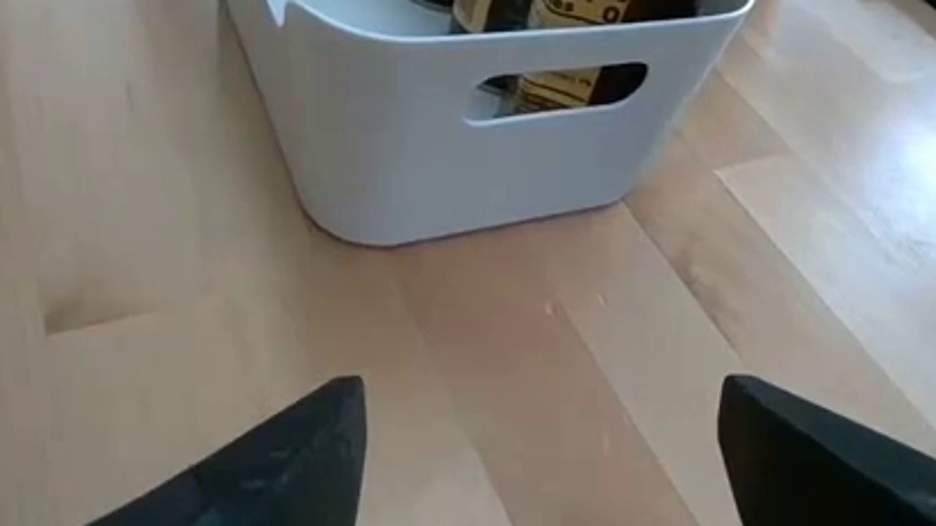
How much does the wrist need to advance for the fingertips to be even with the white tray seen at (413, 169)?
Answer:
10 centimetres
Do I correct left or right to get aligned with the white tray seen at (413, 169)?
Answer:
Left
